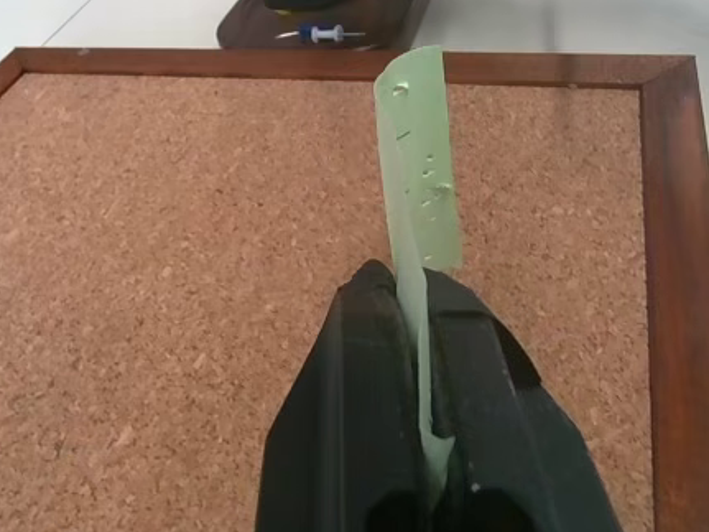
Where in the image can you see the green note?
[420, 158]

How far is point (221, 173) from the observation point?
217 mm

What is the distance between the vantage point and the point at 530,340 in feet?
0.519

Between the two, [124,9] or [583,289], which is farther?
[124,9]

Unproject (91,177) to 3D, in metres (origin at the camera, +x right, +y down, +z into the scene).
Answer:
(-0.093, -0.032, 0.227)

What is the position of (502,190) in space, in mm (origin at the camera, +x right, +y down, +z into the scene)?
(44, -23, 194)

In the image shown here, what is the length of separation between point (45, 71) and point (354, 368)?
0.274 meters

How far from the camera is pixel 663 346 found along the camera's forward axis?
14.7cm

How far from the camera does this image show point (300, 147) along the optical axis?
0.221m

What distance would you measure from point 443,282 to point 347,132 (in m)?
0.142

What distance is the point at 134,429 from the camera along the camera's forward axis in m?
0.157

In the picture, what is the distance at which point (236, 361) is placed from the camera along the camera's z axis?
166 millimetres

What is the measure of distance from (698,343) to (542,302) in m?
0.036

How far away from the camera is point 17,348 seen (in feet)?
0.587

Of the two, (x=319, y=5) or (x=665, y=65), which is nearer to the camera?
(x=665, y=65)

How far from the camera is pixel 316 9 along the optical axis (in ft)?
0.865

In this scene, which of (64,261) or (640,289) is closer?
(640,289)
